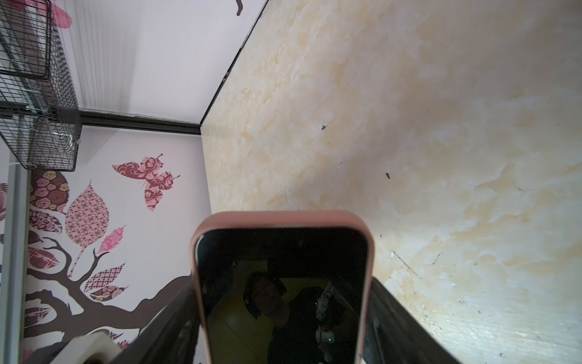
(1) Where is the pink-cased phone at 326,217 left-right relative to the gripper fingers, and how far? Reply in plain English.
Solution: 15 mm right to line up with the pink-cased phone at 326,217.
(2) If I'm looking through this camera, how far away is the pink-cased phone at 326,217? Reply in plain English.
Solution: Roughly 75 mm from the viewpoint.
